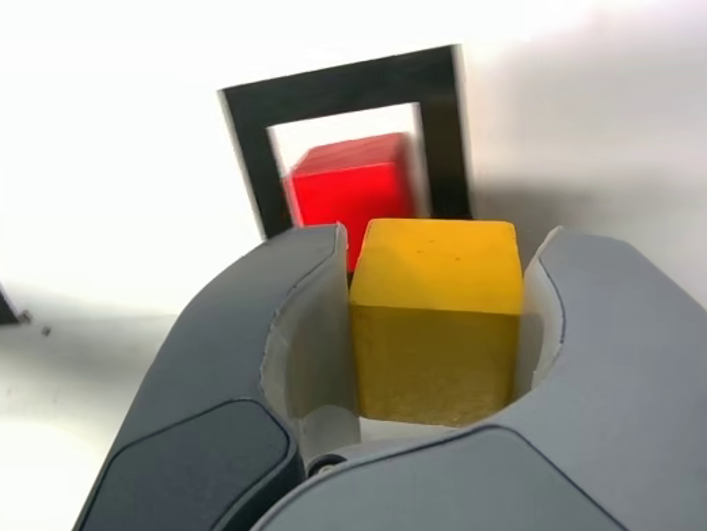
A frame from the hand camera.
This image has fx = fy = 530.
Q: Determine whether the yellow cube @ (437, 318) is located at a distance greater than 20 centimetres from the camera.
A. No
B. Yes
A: A
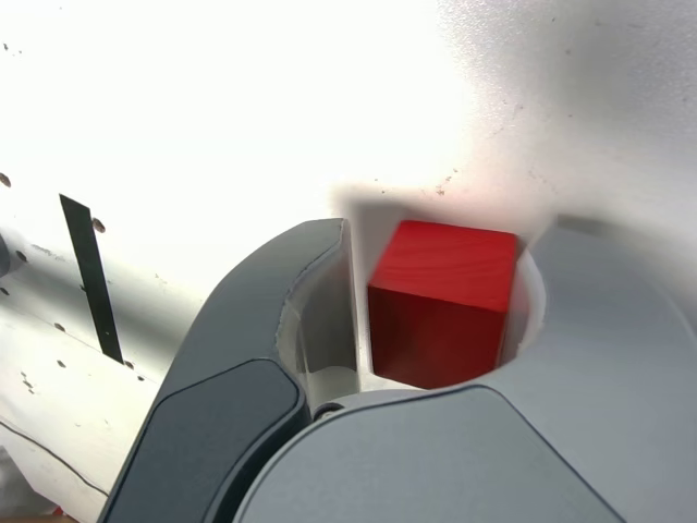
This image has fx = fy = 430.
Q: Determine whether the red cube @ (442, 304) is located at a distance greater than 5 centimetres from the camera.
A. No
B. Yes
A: B
